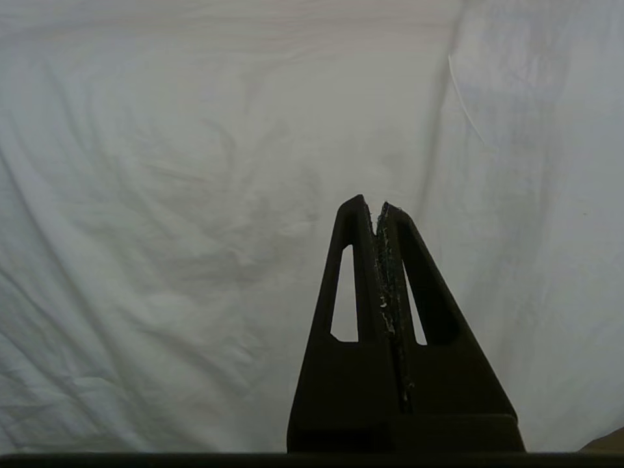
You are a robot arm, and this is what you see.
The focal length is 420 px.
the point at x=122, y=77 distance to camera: 376 millimeters
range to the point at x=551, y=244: 266 millimeters
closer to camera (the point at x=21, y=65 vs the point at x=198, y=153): The point at x=198, y=153
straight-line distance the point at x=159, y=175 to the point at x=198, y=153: 36 millimeters
